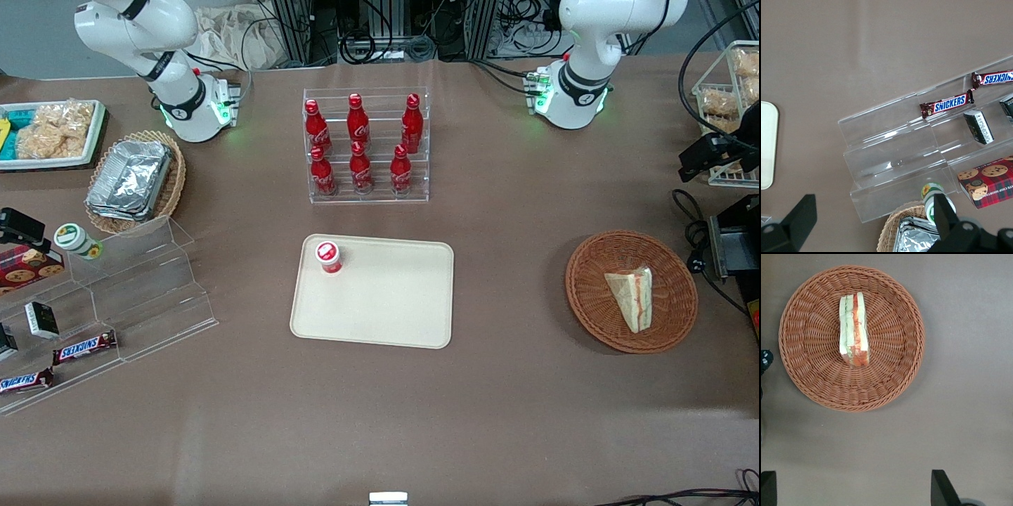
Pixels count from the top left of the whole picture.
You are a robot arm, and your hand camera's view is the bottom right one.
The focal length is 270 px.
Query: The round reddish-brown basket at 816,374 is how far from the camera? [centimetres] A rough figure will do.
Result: 58 cm
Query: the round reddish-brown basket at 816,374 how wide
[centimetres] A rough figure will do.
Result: 29 cm
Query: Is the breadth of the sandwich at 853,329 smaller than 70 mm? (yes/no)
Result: Yes
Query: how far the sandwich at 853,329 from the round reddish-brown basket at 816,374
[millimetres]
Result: 153 mm
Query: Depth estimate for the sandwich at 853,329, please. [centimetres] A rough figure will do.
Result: 49 cm
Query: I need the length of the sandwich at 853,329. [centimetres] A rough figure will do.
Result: 15 cm
